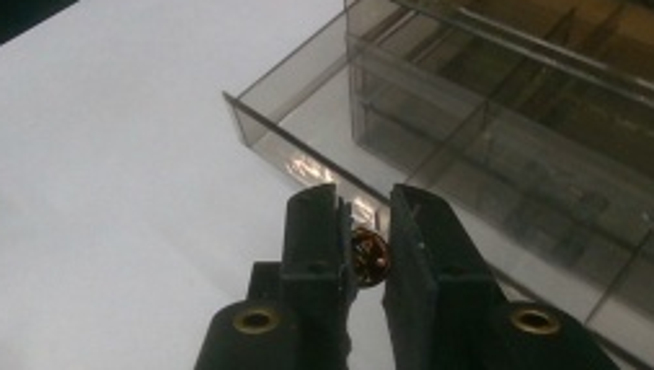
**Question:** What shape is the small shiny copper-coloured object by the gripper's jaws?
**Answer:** Round

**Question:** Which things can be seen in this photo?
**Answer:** Gripper jaws, small coppery object, clear plastic drawer box, white surface

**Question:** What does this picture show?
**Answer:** A black two-jawed gripper is at a small coppery object, in front of a smoky see-through plastic box with an open drawer on a white surface.

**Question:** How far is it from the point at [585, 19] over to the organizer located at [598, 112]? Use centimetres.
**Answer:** 11.4 cm

